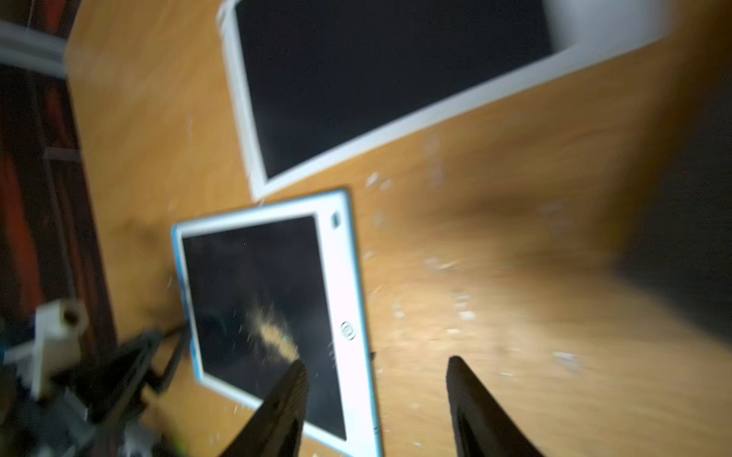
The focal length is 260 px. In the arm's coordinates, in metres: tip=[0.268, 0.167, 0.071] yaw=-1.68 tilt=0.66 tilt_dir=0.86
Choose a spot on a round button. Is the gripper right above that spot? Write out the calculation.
Round button: pixel (347, 329)
Going straight down, the gripper lands at: (430, 308)
Offset right in the picture ≈ -0.060 m
Offset up in the picture ≈ -0.028 m
Picture right, in the arm's axes = (cos(yaw), sin(yaw)) = (cos(-1.68), sin(-1.68)) = (-0.109, -0.994)
Picture up, in the arm's axes = (-sin(yaw), cos(yaw)) = (0.994, -0.109)
Move = offset right × picture right + offset up × picture up = -0.060 × (-0.109, -0.994) + (-0.028) × (0.994, -0.109) = (-0.021, 0.063) m
New position = tip + move = (0.268, 0.167) + (-0.021, 0.063) = (0.247, 0.230) m
Length of the move = √((-0.021)² + 0.063²) = 0.066 m
Lined up (within 0.02 m)? 0.066 ≥ 0.02, so no
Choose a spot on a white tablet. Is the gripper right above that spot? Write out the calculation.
White tablet: pixel (268, 265)
Going straight down, the gripper lands at: (430, 308)
Offset right in the picture ≈ -0.146 m
Offset up in the picture ≈ 0.004 m
Picture right, in the arm's axes = (cos(yaw), sin(yaw)) = (cos(-1.68), sin(-1.68)) = (-0.109, -0.994)
Picture up, in the arm's axes = (-sin(yaw), cos(yaw)) = (0.994, -0.109)
Move = offset right × picture right + offset up × picture up = -0.146 × (-0.109, -0.994) + 0.004 × (0.994, -0.109) = (0.020, 0.145) m
New position = tip + move = (0.268, 0.167) + (0.020, 0.145) = (0.288, 0.312) m
Length of the move = √(0.020² + 0.145²) = 0.146 m
Lined up (within 0.02 m)? 0.146 ≥ 0.02, so no
